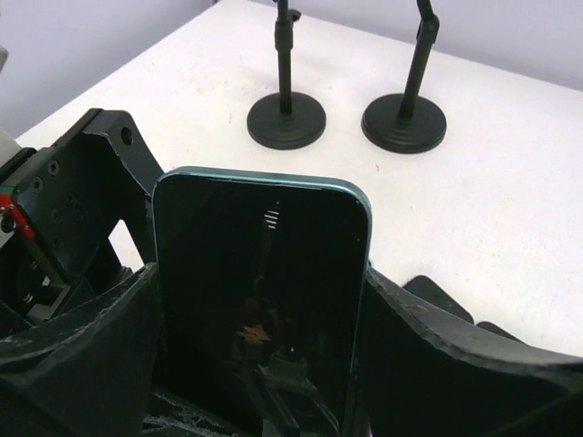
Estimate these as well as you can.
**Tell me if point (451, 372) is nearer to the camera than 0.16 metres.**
Yes.

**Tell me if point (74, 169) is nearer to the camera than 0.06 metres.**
No.

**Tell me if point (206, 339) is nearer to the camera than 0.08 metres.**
No.

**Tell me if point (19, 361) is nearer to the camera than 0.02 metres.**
No.

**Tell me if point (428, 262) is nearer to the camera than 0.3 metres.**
No.

